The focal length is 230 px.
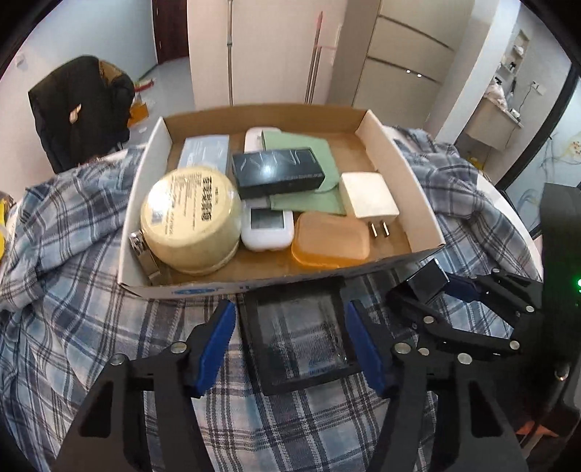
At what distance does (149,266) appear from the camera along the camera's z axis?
0.13 meters

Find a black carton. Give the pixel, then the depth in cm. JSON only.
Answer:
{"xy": [278, 173], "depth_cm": 16.1}

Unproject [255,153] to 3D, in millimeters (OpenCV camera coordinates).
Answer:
(-27, -64, 165)

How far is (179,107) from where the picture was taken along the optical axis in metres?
1.61

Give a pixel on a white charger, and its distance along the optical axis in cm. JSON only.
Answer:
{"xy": [367, 194], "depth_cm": 18.8}

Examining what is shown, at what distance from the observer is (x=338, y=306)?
0.517 feet

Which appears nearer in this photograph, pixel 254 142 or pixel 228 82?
pixel 254 142

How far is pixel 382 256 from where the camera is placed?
0.602 feet

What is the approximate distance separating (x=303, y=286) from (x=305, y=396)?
7.8 centimetres

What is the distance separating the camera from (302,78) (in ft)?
4.07

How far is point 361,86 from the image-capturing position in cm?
92.4

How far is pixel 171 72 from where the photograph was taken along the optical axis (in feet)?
7.23

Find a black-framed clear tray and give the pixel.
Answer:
[302,335]

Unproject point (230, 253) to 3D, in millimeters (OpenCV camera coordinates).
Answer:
(-43, 12, 156)

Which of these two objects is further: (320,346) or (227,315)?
(320,346)

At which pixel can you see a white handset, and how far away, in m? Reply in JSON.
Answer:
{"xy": [267, 229], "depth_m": 0.164}

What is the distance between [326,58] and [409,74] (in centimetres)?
56.7

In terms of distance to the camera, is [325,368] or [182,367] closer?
[182,367]

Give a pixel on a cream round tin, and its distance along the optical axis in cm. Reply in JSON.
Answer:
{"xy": [190, 222], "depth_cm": 12.4}

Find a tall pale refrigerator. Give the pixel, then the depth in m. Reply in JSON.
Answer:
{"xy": [400, 69], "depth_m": 0.806}

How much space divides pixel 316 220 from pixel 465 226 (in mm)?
202

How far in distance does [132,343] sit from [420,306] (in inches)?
8.23

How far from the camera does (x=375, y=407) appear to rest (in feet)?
0.39
